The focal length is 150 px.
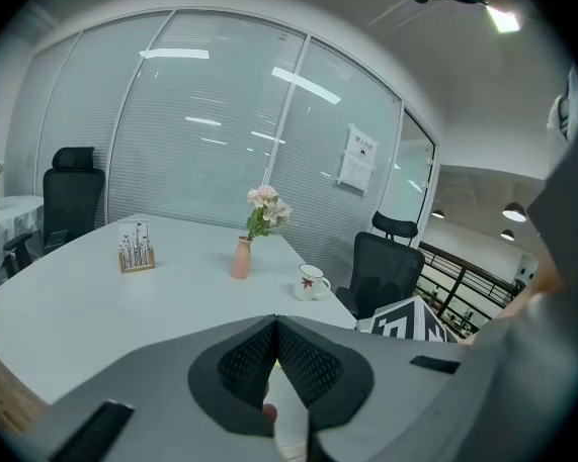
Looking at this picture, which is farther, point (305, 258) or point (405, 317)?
point (305, 258)

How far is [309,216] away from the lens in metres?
1.171

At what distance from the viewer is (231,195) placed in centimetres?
93.6

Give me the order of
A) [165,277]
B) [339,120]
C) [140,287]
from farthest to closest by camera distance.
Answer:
1. [339,120]
2. [165,277]
3. [140,287]

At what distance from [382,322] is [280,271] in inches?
18.84

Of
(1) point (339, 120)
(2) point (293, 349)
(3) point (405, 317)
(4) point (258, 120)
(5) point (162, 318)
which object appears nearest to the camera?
(2) point (293, 349)

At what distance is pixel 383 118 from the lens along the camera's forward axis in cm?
113.2

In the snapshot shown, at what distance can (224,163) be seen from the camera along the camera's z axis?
0.868 metres

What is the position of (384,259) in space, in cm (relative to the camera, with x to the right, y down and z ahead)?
(63.0, 18.3, 91.9)

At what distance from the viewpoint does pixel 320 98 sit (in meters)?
0.932

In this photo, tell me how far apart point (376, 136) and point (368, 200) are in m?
0.585

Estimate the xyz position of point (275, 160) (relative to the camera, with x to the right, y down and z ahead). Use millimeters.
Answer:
(-84, -478, 974)

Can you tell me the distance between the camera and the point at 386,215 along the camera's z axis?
149.2 cm

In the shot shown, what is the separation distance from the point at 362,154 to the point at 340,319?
50.39 inches

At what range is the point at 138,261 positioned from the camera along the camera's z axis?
0.321 m

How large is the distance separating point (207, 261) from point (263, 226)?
0.869ft

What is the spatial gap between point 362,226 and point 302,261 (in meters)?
0.911

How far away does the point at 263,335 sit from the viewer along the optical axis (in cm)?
8.3

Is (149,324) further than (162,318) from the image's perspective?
No

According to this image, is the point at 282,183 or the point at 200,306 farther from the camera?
the point at 282,183

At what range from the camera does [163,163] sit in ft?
2.425

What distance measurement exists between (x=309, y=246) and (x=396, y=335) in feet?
3.743

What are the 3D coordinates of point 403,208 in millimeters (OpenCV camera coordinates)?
(1339, -266, 1571)
